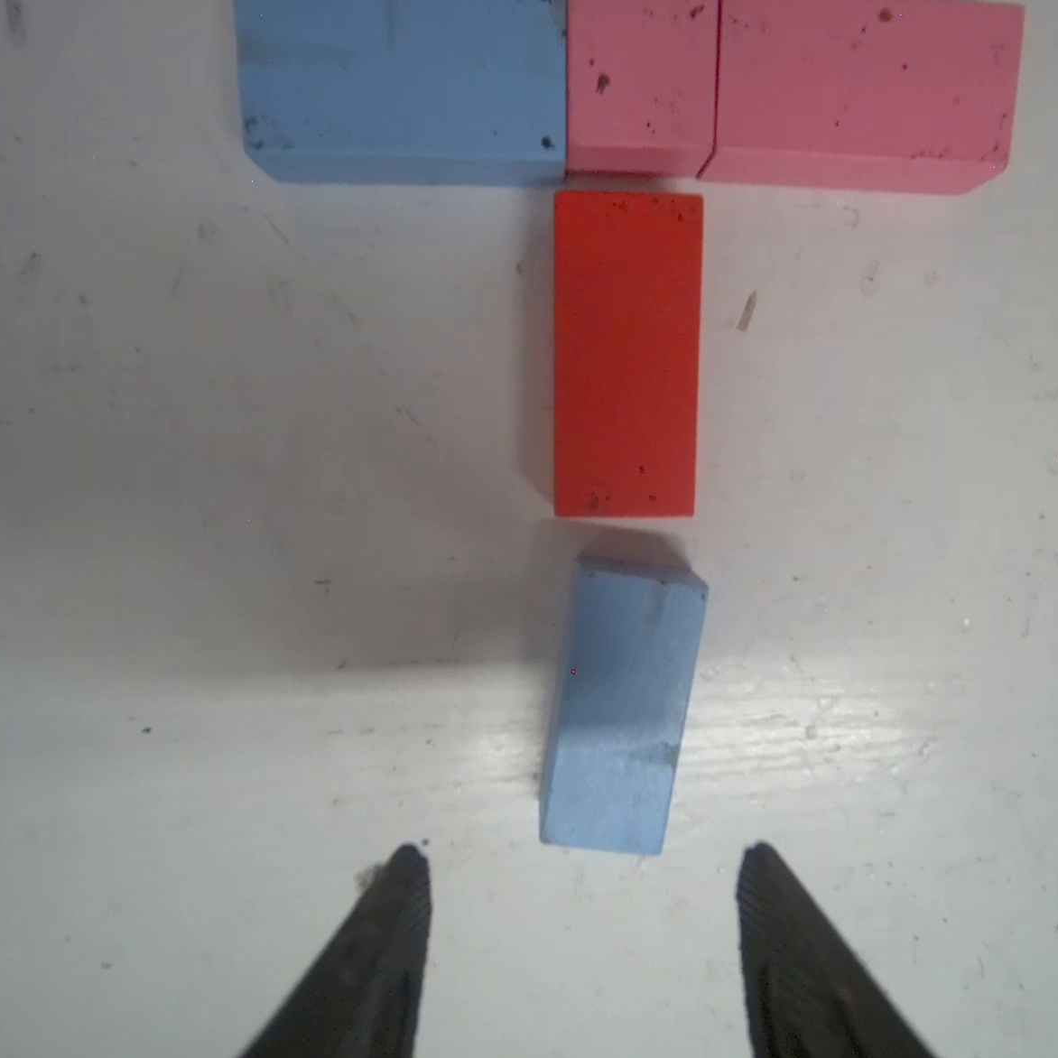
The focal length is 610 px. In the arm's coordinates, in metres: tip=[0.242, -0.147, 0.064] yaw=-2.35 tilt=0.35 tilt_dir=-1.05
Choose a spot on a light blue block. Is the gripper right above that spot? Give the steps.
Light blue block: pixel (624, 703)
Spot straight below the gripper: (563, 748)
Offset right in the image ≈ 0.013 m
Offset up in the image ≈ 0.009 m
Image right, in the arm's axes = (cos(yaw), sin(yaw)) = (cos(-2.35), sin(-2.35)) = (-0.703, -0.711)
Image up, in the arm's axes = (-sin(yaw), cos(yaw)) = (0.711, -0.703)
Move = offset right * image right + offset up * image up = 0.013 * (-0.703, -0.711) + 0.009 * (0.711, -0.703) = (-0.003, -0.016) m
New position = tip + move = (0.242, -0.147) + (-0.003, -0.016) = (0.239, -0.163) m
Length of the move = sqrt((-0.003)^2 + (-0.016)^2) = 0.016 m
Lined up (within 0.02 m)? 0.016 < 0.02, so yes
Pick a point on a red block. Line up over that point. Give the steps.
Red block: pixel (626, 350)
Spot straight below the gripper: (563, 748)
Offset right in the image ≈ 0.014 m
Offset up in the image ≈ 0.080 m
Image right, in the arm's axes = (cos(yaw), sin(yaw)) = (cos(-2.35), sin(-2.35)) = (-0.703, -0.711)
Image up, in the arm's axes = (-sin(yaw), cos(yaw)) = (0.711, -0.703)
Move = offset right * image right + offset up * image up = 0.014 * (-0.703, -0.711) + 0.080 * (0.711, -0.703) = (0.047, -0.066) m
New position = tip + move = (0.242, -0.147) + (0.047, -0.066) = (0.289, -0.213) m
Length of the move = sqrt(0.047^2 + (-0.066)^2) = 0.081 m
Lined up already (within 0.02 m)? 0.081 >= 0.02, so no
